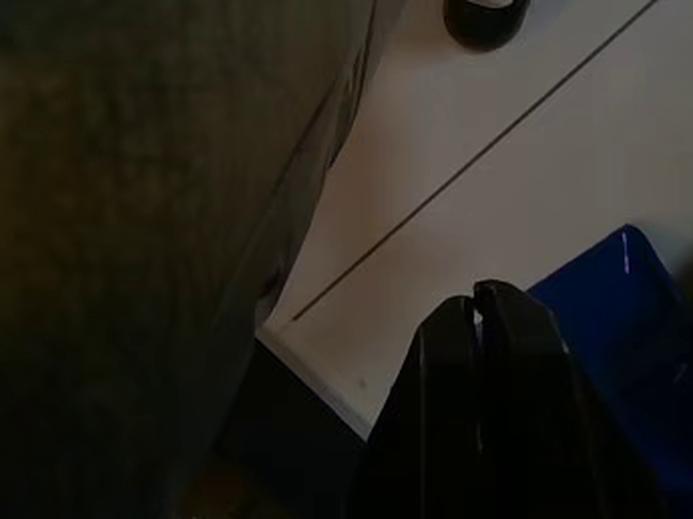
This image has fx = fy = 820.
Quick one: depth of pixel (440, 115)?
63.3 cm
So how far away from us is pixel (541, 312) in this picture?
9.6 cm
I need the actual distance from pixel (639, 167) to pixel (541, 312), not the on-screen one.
56.2 cm
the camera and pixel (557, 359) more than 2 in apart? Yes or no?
yes
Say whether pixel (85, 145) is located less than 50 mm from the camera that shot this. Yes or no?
no
